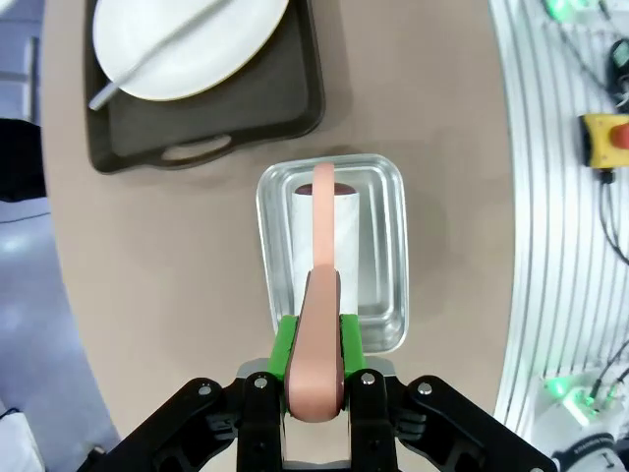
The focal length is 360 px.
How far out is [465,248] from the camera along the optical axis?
1.135 ft

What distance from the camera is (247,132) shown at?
347mm

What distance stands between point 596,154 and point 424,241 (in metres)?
0.317

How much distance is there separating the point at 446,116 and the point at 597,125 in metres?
0.270

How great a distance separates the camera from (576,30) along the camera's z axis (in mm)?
376

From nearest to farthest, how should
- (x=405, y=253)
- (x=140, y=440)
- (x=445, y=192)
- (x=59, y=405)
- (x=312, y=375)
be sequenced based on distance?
(x=140, y=440) < (x=312, y=375) < (x=405, y=253) < (x=445, y=192) < (x=59, y=405)

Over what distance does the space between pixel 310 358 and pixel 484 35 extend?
356mm

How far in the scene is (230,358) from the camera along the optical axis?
419 millimetres

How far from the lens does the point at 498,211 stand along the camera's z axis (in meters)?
0.332

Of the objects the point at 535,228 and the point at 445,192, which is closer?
the point at 445,192

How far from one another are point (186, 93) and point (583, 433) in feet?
2.460

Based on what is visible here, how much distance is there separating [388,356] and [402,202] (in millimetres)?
189

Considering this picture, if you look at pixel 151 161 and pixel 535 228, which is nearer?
pixel 151 161

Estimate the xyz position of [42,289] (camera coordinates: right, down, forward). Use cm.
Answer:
(-150.0, 26.5, 156.6)

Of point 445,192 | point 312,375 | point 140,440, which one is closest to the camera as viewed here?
point 140,440

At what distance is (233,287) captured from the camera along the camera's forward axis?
1.301 ft

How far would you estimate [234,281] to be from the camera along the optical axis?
39.5 centimetres

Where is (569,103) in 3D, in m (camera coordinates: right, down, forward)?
(0.390, -0.210, 0.415)

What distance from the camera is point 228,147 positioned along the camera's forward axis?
1.097ft

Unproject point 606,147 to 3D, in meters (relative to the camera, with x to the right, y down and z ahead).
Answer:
(0.411, -0.133, 0.366)

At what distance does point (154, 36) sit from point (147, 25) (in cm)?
2.2

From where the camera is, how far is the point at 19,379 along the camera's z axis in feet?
5.946

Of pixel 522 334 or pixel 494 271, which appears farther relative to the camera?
pixel 522 334
